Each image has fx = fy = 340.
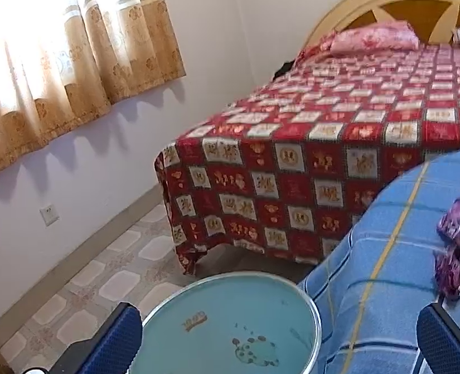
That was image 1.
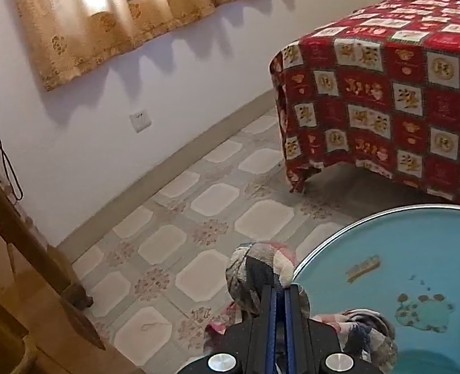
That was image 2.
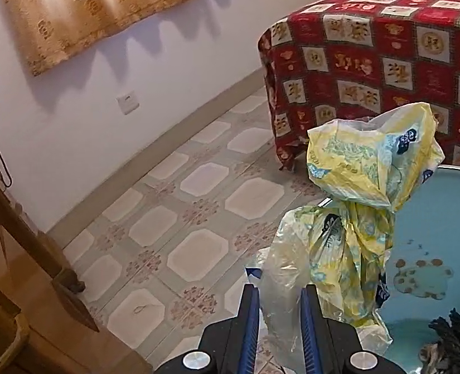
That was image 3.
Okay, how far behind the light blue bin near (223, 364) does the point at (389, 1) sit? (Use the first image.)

Around 1.65 metres.

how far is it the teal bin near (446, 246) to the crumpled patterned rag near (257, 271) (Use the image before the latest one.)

Around 0.23 metres.

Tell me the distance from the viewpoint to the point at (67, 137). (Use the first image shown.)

Around 1.67 metres.

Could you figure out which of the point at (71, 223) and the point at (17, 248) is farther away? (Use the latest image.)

The point at (71, 223).

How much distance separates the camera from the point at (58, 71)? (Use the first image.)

Around 1.49 metres.

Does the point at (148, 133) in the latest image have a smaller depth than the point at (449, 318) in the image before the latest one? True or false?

False.

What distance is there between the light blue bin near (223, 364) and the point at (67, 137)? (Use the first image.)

Around 1.56 metres.

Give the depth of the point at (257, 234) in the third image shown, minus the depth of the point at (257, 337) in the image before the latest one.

1.03 metres.

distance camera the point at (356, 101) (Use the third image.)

Around 0.89 metres.

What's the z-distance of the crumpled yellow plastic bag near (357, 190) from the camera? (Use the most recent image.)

Around 0.14 metres.

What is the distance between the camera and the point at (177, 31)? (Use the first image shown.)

Around 2.26 metres.

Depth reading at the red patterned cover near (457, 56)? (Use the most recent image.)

Around 0.58 metres.

